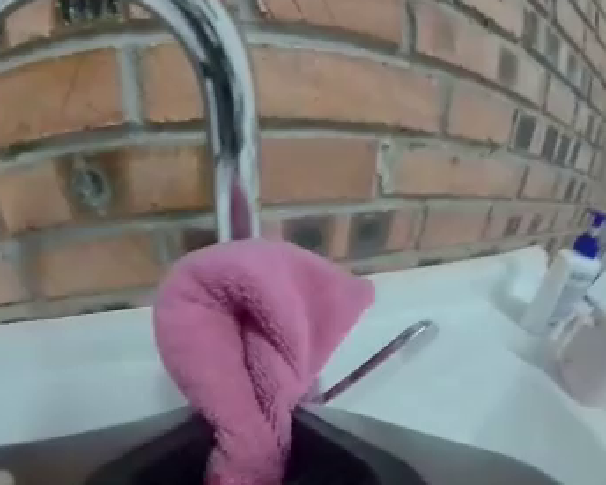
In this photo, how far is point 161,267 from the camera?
18.9 centimetres

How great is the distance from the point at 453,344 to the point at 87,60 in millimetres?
375

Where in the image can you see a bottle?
(575, 270)

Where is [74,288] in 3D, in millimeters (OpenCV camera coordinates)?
(-183, 33, 165)

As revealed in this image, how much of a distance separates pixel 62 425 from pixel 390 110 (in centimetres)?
34.4

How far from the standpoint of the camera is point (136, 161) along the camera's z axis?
0.493 ft

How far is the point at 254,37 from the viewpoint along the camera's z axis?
0.145 m

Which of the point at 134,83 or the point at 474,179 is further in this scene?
the point at 474,179

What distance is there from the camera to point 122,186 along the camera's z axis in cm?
15.3

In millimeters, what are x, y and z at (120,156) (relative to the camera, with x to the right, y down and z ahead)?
(-114, -59, 144)

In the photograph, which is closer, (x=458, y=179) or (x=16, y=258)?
(x=16, y=258)

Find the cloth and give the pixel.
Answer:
[254,341]

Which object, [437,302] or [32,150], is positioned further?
[437,302]

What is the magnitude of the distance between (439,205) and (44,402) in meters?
0.397

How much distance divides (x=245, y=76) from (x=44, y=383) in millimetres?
249

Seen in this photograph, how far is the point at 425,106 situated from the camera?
211mm

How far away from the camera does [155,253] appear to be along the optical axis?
18.2 centimetres

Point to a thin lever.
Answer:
(377, 358)

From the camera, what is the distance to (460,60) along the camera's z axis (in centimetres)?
20.2

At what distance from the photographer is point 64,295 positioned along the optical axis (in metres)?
0.163
